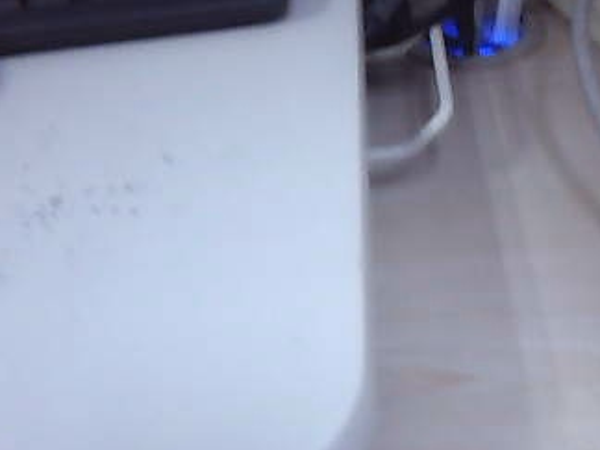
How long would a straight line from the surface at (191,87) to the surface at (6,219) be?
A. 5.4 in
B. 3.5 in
B
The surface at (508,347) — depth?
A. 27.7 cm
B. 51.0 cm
A
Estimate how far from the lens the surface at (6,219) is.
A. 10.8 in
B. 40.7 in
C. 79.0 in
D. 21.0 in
A
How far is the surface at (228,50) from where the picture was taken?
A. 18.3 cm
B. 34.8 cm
B
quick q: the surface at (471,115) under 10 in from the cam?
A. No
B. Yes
A
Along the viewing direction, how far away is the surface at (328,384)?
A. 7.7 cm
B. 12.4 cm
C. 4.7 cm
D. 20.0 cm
D
